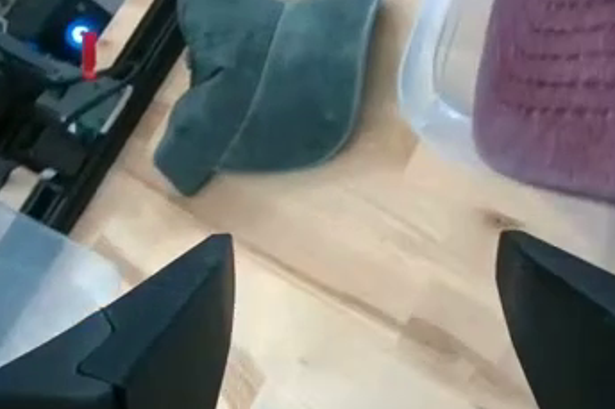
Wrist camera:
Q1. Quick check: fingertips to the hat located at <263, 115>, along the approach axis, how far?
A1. The hat located at <263, 115> is 27.6 centimetres ahead.

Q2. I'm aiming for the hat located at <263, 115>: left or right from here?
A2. Left, I think.

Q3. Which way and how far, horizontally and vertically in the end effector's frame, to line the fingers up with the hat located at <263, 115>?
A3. You'd move 5.1 centimetres left and 4.9 centimetres down.

